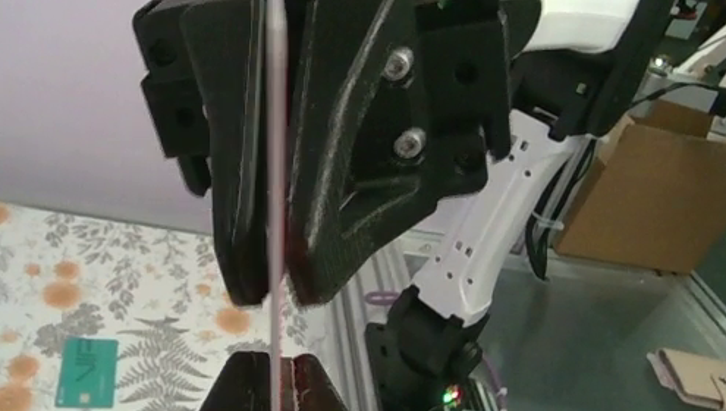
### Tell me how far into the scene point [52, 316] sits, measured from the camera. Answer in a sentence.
It's roughly 0.649 m from the lens.

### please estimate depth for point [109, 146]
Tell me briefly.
0.827 m, roughly.

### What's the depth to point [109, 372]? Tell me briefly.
0.617 m or so.

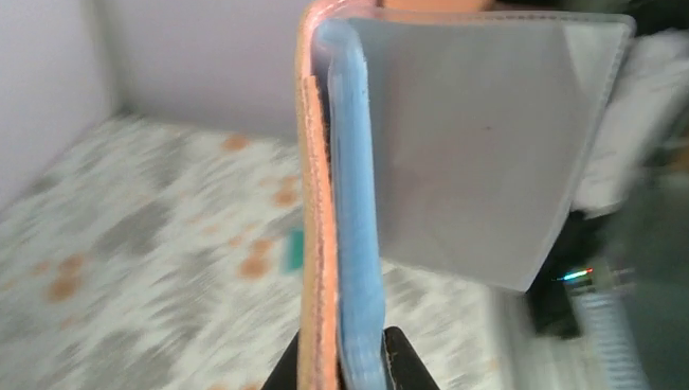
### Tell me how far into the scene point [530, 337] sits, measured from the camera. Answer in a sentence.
It's roughly 0.570 m from the lens.

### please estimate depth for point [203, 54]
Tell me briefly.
0.833 m, roughly.

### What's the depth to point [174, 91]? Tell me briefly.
0.892 m or so.

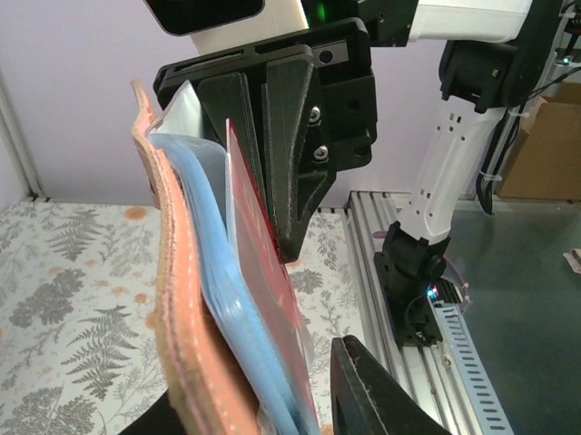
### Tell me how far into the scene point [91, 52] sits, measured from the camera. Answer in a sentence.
It's roughly 0.715 m from the lens.

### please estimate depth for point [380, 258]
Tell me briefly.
0.726 m, roughly.

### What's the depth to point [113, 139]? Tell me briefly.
0.821 m or so.

